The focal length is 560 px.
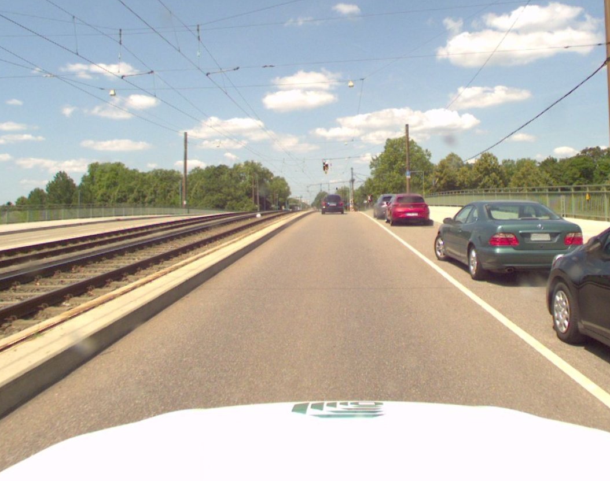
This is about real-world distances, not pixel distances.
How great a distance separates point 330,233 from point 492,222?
12418 millimetres

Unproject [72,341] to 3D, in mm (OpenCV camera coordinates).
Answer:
(-2099, 886, 5307)

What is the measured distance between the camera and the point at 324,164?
7611cm

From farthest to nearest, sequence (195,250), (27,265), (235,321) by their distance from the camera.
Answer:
(195,250)
(27,265)
(235,321)

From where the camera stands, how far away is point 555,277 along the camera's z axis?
5.91m

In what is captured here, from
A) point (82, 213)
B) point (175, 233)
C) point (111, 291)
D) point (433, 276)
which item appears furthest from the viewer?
point (82, 213)

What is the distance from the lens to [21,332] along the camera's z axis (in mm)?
5658

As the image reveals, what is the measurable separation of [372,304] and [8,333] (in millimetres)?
4301

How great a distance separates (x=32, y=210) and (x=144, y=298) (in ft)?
118

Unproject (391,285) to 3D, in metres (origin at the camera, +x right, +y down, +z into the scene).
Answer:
(1.43, 0.71, 9.19)

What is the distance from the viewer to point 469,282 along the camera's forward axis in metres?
9.30

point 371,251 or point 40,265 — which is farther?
point 371,251

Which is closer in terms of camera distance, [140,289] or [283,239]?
[140,289]

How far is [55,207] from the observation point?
4227 centimetres

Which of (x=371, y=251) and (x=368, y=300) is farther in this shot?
(x=371, y=251)

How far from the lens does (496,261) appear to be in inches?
346

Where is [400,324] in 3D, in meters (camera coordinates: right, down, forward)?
(1.09, 0.92, 6.42)

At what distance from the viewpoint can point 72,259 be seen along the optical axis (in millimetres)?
12593

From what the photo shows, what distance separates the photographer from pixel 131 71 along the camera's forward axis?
1917 centimetres

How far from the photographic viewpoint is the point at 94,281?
885 cm

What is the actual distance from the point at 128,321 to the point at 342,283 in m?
3.96

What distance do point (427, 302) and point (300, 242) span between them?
32.7ft

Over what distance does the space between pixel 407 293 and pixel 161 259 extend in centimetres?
554
